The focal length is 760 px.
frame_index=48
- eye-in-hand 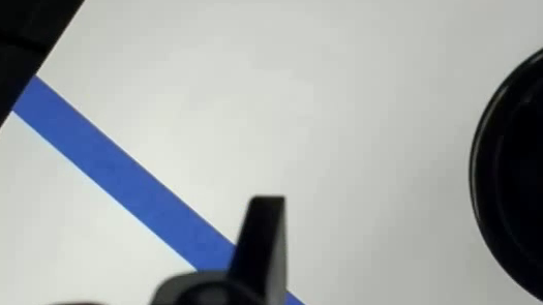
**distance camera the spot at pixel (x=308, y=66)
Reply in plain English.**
Looks like 36.4 cm.

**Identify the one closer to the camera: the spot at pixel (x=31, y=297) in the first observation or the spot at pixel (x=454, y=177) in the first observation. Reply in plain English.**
The closer one is the spot at pixel (x=454, y=177) in the first observation.

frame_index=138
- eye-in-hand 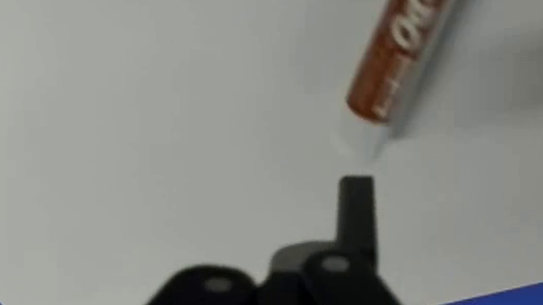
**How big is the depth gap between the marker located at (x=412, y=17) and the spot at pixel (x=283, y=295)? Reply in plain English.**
The marker located at (x=412, y=17) is 9.6 cm farther back.

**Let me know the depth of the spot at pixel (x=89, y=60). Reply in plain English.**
I'd say 25.6 cm.

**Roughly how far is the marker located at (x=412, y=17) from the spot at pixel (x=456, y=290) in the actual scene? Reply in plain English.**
I'd say 13.0 cm.

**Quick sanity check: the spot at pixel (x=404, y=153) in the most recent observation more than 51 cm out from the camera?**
No

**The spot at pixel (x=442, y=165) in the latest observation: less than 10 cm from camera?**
No

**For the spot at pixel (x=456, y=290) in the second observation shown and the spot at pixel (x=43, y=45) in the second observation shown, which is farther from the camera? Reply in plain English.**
The farther one is the spot at pixel (x=456, y=290) in the second observation shown.

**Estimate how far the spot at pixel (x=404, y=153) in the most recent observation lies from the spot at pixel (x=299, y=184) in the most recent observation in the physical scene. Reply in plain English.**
It comes to 4.1 cm.

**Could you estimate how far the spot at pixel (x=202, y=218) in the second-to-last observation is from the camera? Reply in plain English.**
Close to 39.0 cm.

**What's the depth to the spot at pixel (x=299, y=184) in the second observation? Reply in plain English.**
27.9 cm from the camera.

